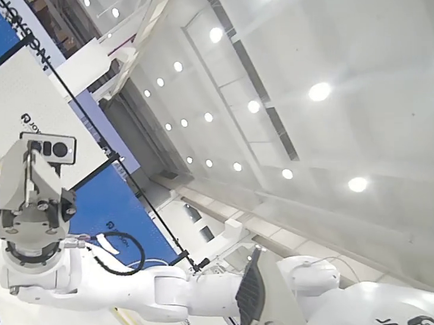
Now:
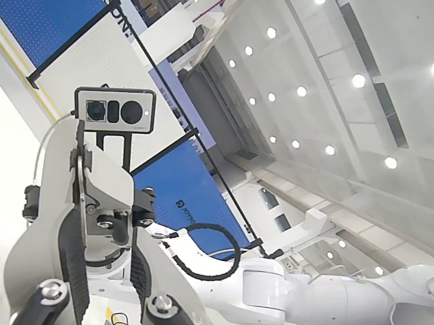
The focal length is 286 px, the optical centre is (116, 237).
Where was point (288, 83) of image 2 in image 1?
[196, 110]
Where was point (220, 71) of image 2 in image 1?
[137, 100]
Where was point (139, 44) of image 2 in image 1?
[56, 77]
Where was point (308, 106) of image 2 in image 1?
[215, 129]
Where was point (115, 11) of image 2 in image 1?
[30, 45]
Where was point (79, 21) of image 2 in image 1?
out of view
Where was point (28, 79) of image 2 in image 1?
out of view
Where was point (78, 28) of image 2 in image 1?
out of view
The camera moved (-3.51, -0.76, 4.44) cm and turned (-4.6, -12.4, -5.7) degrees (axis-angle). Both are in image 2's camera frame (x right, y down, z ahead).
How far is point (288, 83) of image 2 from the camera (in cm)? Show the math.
Same point in image 1: (196, 110)
Lens distortion: too large to triangulate
Depth by eye ≈ 581.5 cm
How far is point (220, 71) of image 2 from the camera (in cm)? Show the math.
Same point in image 1: (137, 100)
Lens distortion: small
Without the rotation = (137, 100) rotated by (4.6, 12.4, 5.7) degrees = (220, 69)
Parallax in y = 69 - 71 = -2 px, too small to triangulate
Depth by eye ≈ 682.6 cm
